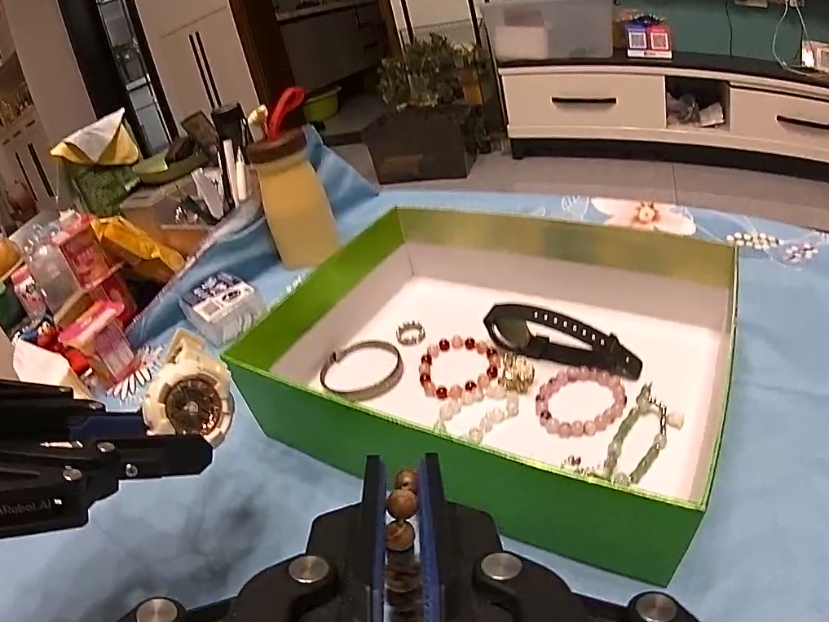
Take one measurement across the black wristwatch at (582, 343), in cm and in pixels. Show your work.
Actual span ≈ 10.7 cm
Endpoints: (484, 322), (636, 355)
Span in pixels = √((636 - 484)² + (355 - 322)²) = 156 px
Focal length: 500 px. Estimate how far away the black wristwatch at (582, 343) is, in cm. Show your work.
Depth = focal length · actual span / span in pixels = 500 · 10.7 / 156 = 34.3 cm
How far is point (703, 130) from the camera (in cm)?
144.1
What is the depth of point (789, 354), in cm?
28.4
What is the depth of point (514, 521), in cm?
22.7
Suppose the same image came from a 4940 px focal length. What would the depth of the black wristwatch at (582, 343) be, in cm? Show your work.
Depth = focal length · actual span / span in pixels = 4940 · 10.7 / 156 = 338.8 cm
